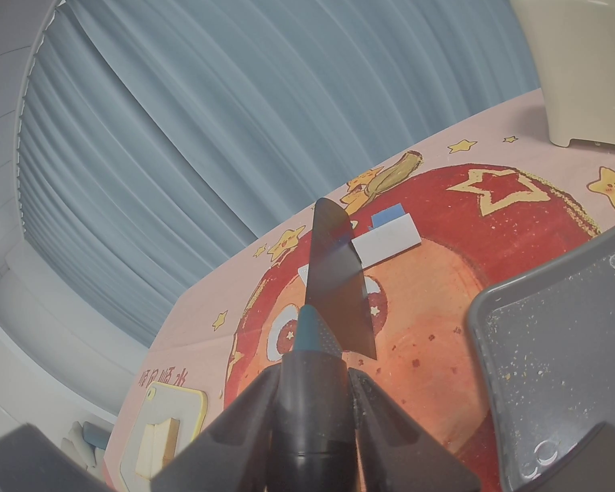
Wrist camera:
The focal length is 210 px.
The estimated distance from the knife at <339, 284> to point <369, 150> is 80.5 cm.
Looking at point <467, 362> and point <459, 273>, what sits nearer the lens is point <467, 362>.
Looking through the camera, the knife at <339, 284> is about 12.6 cm away.
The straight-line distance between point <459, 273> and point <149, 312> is 253.2 cm.
